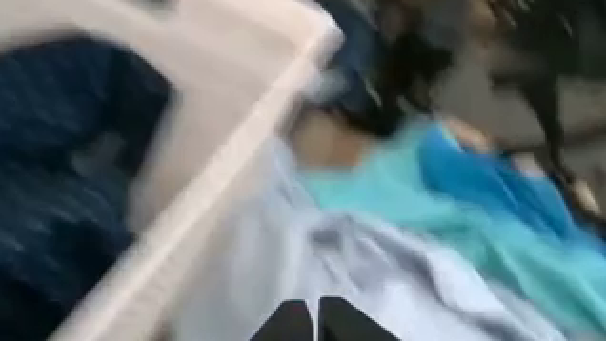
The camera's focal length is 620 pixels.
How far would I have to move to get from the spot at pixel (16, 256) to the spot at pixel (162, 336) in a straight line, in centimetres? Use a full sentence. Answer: The estimated distance from the spot at pixel (162, 336) to the spot at pixel (16, 256) is 12.2 centimetres.
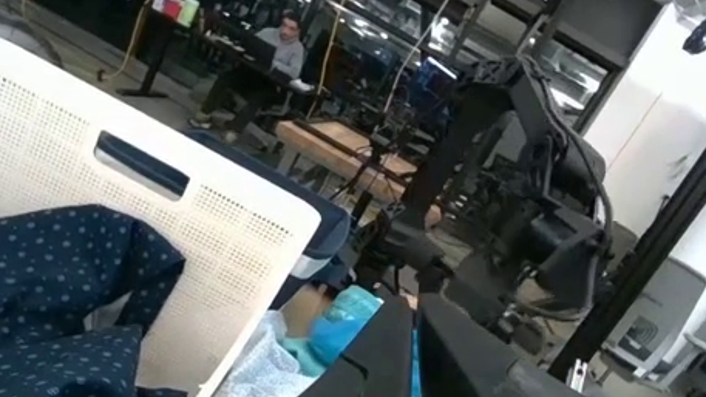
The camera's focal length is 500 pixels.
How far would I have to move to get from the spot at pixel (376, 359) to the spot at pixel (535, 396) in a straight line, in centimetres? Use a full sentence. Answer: The estimated distance from the spot at pixel (535, 396) to the spot at pixel (376, 359) is 2.3 centimetres.
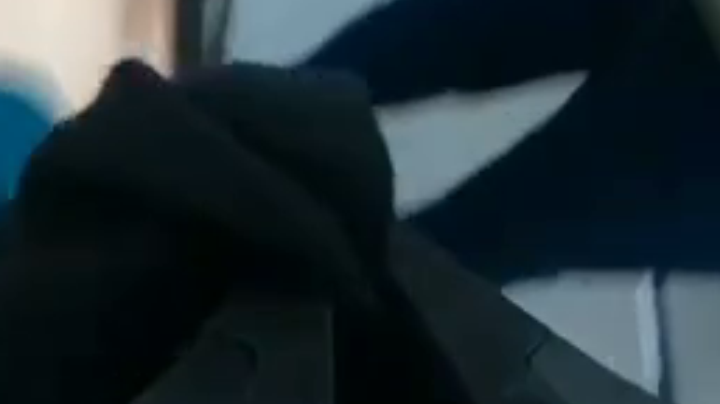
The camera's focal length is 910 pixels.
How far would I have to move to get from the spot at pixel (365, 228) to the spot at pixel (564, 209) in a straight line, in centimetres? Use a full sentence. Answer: The estimated distance from the spot at pixel (564, 209) to the spot at pixel (365, 228) is 67.6 centimetres.
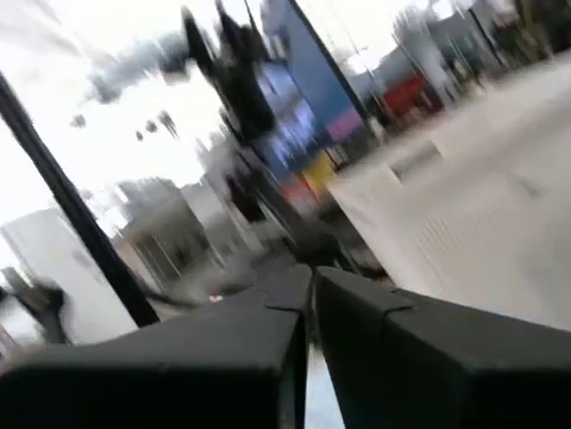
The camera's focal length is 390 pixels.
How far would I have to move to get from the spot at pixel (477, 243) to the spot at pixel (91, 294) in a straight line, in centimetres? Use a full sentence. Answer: The estimated distance from the spot at pixel (91, 294) to the spot at pixel (477, 243) is 413.7 centimetres.
